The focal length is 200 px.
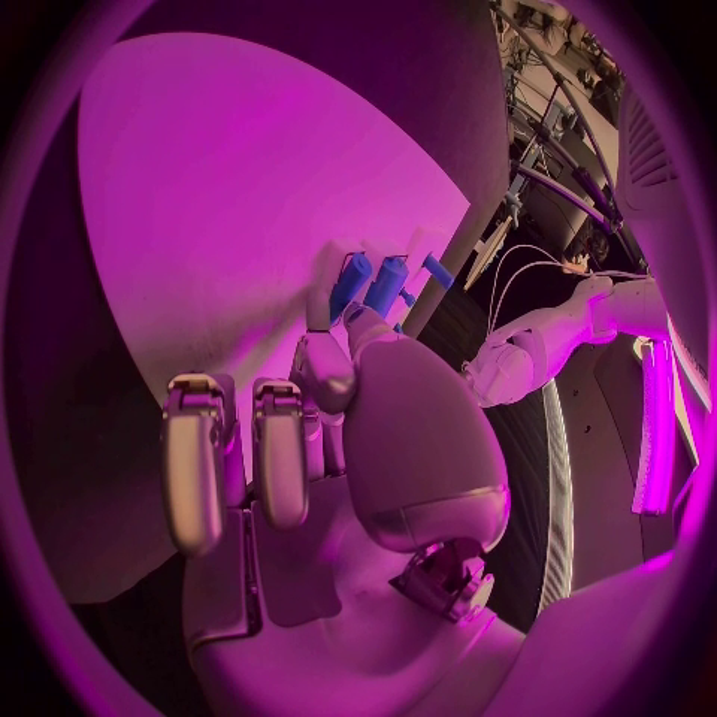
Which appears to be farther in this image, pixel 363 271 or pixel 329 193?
pixel 363 271

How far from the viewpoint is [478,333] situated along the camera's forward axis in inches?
73.46

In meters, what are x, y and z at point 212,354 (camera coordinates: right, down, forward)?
(-0.076, -0.001, 0.094)

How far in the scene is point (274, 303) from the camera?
4.31 inches

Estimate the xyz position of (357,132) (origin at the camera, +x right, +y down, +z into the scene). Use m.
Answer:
(0.002, -0.089, 0.075)

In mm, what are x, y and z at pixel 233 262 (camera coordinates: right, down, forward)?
(-52, -33, 75)

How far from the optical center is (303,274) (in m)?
0.11

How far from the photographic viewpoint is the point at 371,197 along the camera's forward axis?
11.2 centimetres

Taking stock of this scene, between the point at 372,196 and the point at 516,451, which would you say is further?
the point at 516,451

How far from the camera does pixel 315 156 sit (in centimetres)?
7.1

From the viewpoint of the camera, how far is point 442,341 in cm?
153.4

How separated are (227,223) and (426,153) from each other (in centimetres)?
14.4

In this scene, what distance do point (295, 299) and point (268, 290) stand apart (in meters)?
0.02

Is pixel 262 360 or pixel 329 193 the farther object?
pixel 262 360

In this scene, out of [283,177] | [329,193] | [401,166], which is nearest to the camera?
[283,177]

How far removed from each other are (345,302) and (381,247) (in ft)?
0.15

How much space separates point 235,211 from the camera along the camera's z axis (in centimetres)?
6.2

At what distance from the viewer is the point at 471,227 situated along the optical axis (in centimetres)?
36.1

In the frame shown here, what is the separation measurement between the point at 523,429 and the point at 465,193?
2126 mm

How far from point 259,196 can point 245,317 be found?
2.04 inches

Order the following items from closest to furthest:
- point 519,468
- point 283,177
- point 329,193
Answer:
point 283,177, point 329,193, point 519,468

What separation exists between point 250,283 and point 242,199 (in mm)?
34

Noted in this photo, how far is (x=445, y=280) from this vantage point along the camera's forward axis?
22.7 cm
